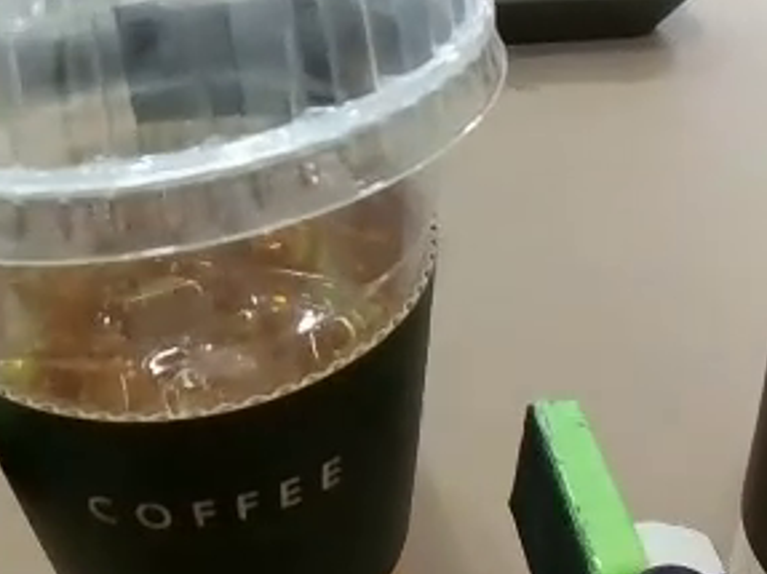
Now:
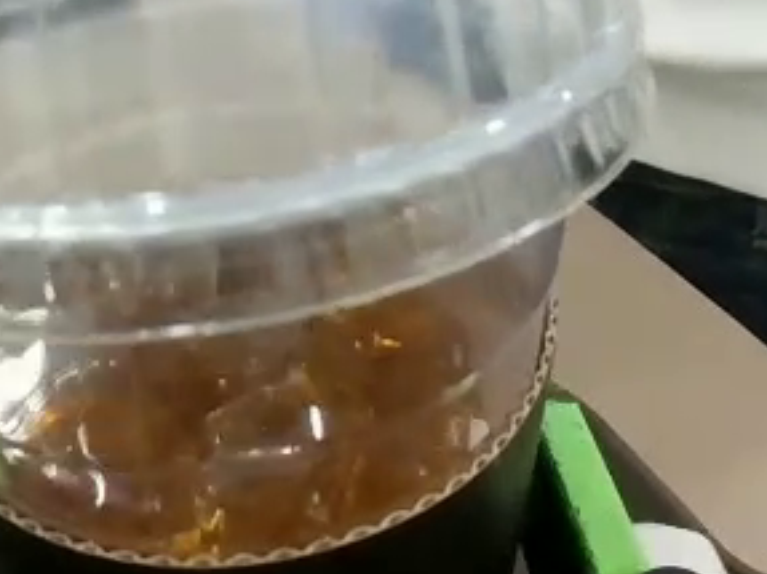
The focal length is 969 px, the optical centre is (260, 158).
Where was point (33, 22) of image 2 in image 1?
moved
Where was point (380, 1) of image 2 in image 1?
moved
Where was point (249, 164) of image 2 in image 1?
moved
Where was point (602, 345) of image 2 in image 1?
out of view
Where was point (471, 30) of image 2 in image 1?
moved
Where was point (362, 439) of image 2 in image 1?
moved
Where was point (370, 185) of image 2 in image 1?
moved
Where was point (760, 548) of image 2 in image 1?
out of view
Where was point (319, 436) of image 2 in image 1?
moved
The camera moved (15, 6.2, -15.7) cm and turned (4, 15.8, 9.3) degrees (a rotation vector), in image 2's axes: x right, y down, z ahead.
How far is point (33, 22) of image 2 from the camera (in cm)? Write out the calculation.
In image 1: it moved, so can't triangulate
Depth by eye ~ 8.0 cm
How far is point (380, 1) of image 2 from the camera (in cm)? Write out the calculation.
In image 1: it moved, so can't triangulate
Depth by eye ~ 8.1 cm
